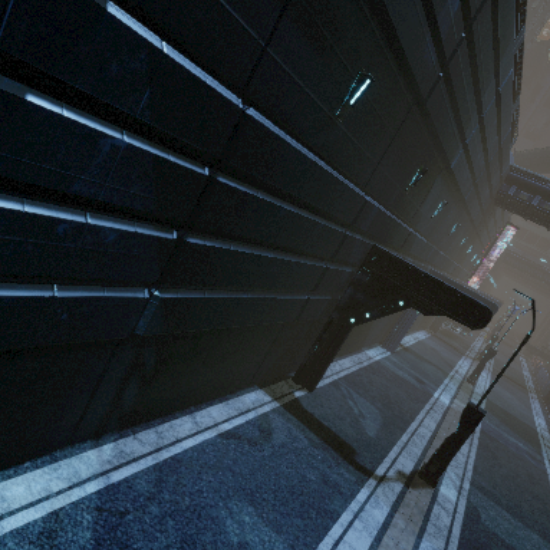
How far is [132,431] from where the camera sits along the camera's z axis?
27.4ft

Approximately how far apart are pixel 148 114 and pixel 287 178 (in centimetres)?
341

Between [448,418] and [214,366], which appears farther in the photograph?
[448,418]

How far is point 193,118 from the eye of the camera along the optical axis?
5175 mm

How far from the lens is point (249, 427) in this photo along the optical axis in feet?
35.2

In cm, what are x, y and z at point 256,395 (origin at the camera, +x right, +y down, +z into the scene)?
(-55, 323, 1240)

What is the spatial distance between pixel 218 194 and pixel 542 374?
48527 millimetres

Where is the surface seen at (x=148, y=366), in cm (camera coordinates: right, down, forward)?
(-220, 157, 775)

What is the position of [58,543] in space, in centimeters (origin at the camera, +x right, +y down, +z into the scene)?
(-278, 342, 565)

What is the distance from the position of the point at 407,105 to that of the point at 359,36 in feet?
11.7

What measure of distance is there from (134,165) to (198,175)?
1.11 meters

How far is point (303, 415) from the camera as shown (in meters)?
12.8

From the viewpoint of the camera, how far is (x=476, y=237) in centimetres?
3481

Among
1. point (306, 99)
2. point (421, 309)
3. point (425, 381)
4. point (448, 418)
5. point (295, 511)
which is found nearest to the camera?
point (306, 99)

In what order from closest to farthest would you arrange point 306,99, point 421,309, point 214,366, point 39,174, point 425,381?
point 39,174, point 306,99, point 214,366, point 421,309, point 425,381

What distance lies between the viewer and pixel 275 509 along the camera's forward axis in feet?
28.2

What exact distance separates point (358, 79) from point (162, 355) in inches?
233

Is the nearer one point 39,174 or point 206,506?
point 39,174

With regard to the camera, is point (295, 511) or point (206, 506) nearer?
point (206, 506)

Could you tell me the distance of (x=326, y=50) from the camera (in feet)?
23.0

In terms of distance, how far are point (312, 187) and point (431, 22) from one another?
156 inches

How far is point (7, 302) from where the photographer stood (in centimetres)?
443

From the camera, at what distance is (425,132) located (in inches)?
505
